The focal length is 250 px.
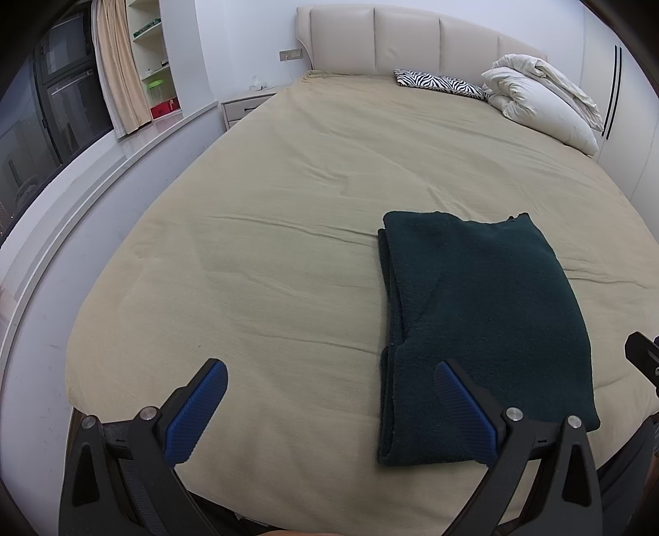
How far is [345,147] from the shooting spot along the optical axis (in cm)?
44.8

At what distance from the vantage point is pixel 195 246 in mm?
294

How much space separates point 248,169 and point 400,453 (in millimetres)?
469

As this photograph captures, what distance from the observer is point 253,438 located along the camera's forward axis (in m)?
0.16

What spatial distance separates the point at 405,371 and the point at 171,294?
0.25m

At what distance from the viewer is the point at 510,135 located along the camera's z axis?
0.61m

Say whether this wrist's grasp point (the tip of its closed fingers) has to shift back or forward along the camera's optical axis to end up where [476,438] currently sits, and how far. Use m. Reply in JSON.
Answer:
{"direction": "back", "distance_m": 0.067}

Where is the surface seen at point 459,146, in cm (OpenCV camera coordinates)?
(30.9, -32.4, 47.9)

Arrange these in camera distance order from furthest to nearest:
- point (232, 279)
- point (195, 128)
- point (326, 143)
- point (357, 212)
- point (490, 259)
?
point (195, 128) > point (326, 143) > point (357, 212) > point (232, 279) > point (490, 259)

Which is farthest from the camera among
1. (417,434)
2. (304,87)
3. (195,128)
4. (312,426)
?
(195,128)

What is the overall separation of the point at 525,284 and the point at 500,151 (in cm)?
52.7

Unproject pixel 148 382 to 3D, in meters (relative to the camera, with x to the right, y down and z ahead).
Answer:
(-0.177, 0.097, 0.186)

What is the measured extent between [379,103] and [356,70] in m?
0.97

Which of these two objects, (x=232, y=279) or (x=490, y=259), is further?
(x=232, y=279)

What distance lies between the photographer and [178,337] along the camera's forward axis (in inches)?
8.51

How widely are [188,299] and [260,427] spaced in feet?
0.52

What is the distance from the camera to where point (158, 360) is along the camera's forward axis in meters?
0.20

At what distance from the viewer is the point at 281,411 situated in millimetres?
176

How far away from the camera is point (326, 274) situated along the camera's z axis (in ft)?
0.83

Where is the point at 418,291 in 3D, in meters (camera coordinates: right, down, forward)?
(0.078, 0.008, 0.212)

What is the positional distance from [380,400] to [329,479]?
73mm

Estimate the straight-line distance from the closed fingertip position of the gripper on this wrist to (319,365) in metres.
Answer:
0.08

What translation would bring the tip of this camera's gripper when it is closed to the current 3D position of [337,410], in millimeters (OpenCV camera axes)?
(6, 62, 45)

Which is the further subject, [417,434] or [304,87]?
[304,87]

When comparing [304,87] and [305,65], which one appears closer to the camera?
[304,87]

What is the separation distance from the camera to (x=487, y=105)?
3.164 ft

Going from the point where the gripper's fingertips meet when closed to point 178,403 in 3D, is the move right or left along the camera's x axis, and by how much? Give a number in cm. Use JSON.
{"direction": "left", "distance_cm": 5.3}
